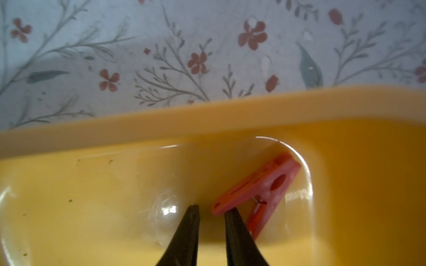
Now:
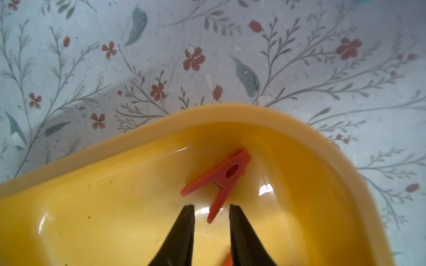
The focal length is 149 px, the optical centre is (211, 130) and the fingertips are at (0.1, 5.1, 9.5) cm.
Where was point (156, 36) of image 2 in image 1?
out of view
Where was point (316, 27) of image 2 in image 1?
[402, 38]
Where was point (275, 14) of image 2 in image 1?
[362, 9]
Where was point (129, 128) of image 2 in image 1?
[149, 100]
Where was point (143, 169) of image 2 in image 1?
[157, 155]
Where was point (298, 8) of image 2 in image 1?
[388, 10]
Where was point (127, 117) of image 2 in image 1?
[150, 85]
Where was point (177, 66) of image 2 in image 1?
[230, 38]
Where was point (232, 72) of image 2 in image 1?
[295, 63]
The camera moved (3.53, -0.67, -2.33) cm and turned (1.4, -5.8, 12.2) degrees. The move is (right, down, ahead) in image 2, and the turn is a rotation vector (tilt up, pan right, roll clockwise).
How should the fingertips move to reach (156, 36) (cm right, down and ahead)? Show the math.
In image 1: out of view, so can't triangulate
Estimated depth ≈ 11.3 cm
Right of the camera ≈ -4.2 cm
Down from the camera ≈ -6.6 cm
Offset = (right, down, depth) - fingertips = (-4.2, -6.6, 11.3) - (0.1, 5.1, 9.5) = (-4.3, -11.7, 1.8) cm
Would closing now pinch that exact spot? no
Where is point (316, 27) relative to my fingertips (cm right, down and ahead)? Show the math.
In image 1: (402, 38)
Lens distortion: small
Without the rotation = (402, 38) rotated by (-1.4, 5.8, -12.2) degrees = (415, -14)
Disparity in x = 415 - 316 = 99 px
Pixels from centre = 415 - 211 = 204 px
Depth = (focal length · move right - pixels from centre · move ahead) / disparity = (149 · 3.53 - 204 · (-2.33)) / 99 = (525.97 - (-475.32)) / 99 = 1001.29 / 99 = 10.1 cm
Right of the camera ≈ 7.2 cm
Down from the camera ≈ -6.5 cm
Offset = (right, down, depth) - fingertips = (7.2, -6.5, 10.1) - (0.1, 5.1, 9.5) = (7.1, -11.6, 0.6) cm
Would closing now pinch that exact spot? no
